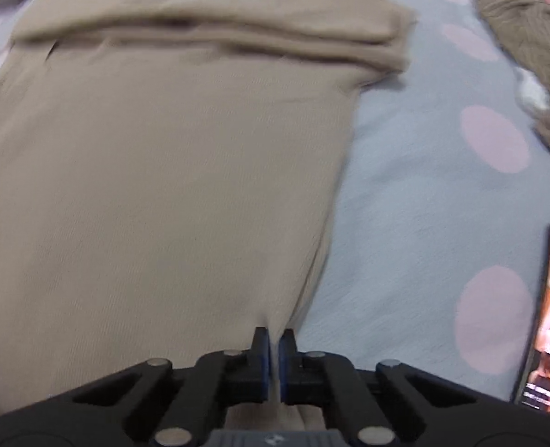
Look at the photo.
Input: Find the depth of the spot at <147, 168>. Report lengths in mm. Roughly is fine.
Output: 206 mm
Input: Find the depth of the spot at <469, 188>. Report lengths in mm. Roughly is fine.
Output: 212 mm
Input: Find the depth of the spot at <322, 196>. Report lengths in mm. Roughly is fine.
Output: 199 mm
Input: Find the depth of the spot at <476, 216>. Report lengths in mm. Roughly is fine.
Output: 203 mm
Input: Find the depth of the spot at <452, 265>. Report lengths in mm. Roughly is fine.
Output: 188 mm
Input: Find the depth of the spot at <453, 259>. Report lengths in mm. Roughly is fine.
Output: 189 mm
